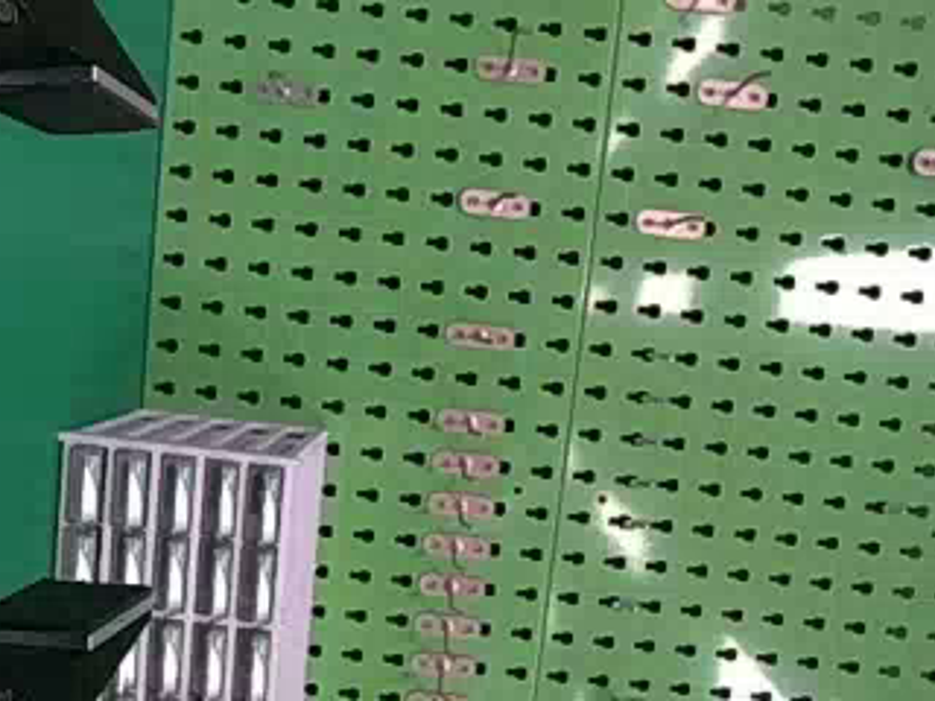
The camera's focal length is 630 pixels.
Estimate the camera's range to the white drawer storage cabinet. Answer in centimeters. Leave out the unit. 58.9
